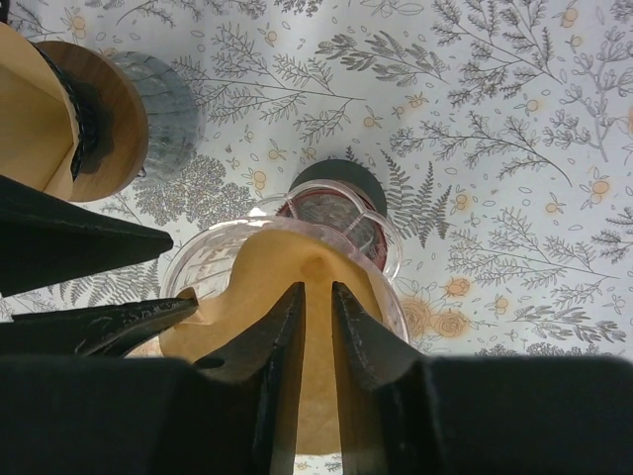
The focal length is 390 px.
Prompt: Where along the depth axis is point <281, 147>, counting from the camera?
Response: 0.346 meters.

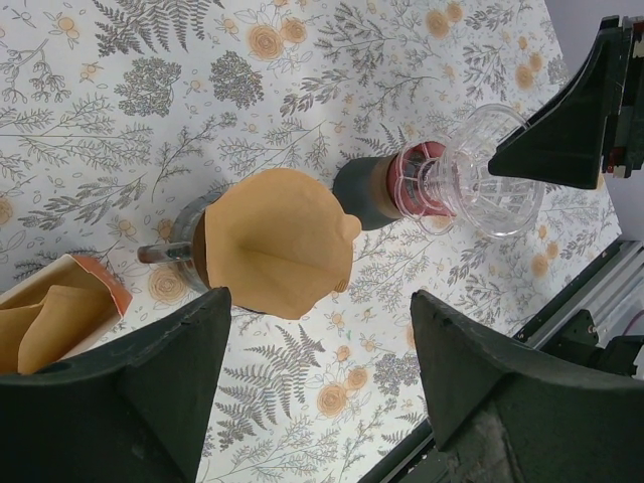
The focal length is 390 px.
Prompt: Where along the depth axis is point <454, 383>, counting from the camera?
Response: 0.099 meters.

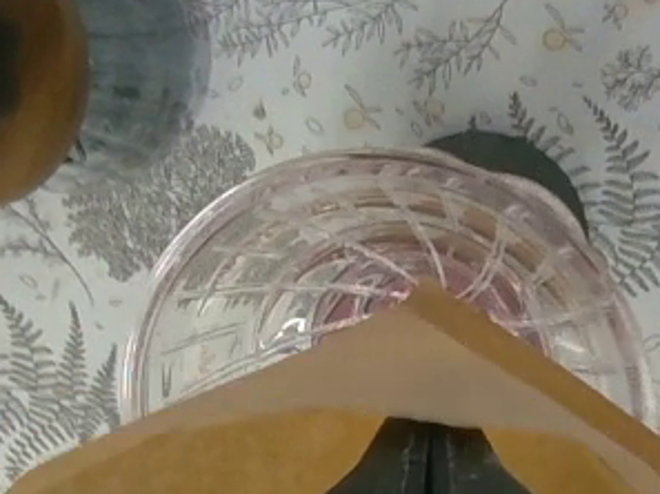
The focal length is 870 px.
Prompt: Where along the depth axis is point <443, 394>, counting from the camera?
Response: 0.132 meters.

